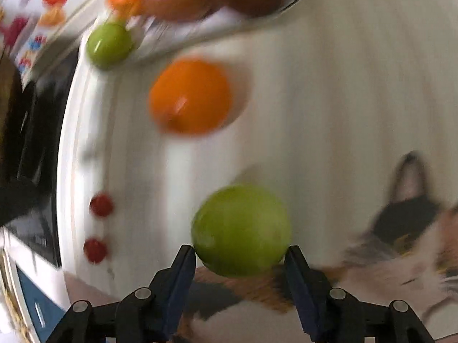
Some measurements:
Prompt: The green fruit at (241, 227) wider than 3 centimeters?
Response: yes

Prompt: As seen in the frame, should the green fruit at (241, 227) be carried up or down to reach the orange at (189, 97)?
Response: up

